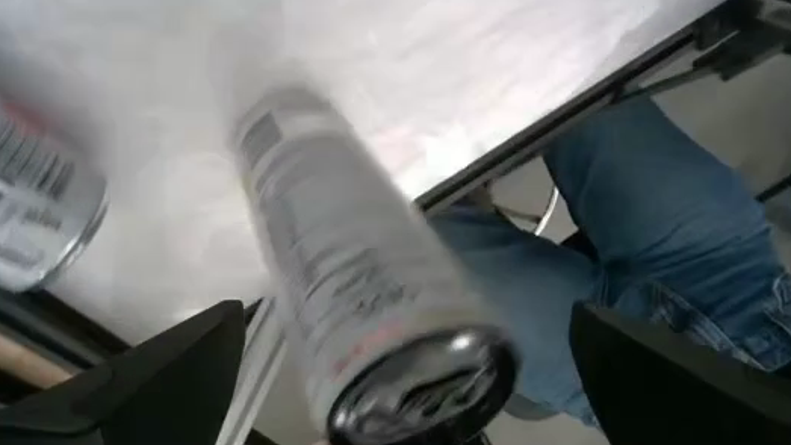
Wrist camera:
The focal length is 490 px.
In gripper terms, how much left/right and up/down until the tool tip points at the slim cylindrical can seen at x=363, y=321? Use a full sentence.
The horizontal and vertical correction to target the slim cylindrical can seen at x=363, y=321 is 0.009 metres left and 0.004 metres down.
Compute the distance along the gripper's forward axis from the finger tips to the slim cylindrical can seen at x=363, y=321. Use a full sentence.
The forward distance from the fingertips along the gripper's axis to the slim cylindrical can seen at x=363, y=321 is 0.007 metres.
